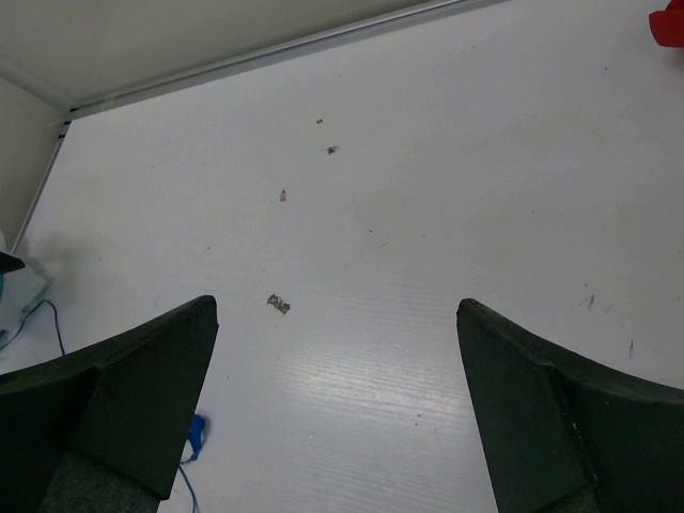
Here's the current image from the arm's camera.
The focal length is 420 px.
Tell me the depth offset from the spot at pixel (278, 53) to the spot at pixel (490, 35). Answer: about -146 mm
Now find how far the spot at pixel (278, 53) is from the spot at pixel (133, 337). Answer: about 526 mm
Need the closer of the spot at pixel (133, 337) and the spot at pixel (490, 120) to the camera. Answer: the spot at pixel (133, 337)
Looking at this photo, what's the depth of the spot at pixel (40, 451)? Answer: about 66 mm
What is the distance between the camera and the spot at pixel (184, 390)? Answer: about 121 mm
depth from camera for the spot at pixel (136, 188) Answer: about 580 mm
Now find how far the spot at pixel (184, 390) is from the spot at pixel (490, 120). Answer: about 338 mm
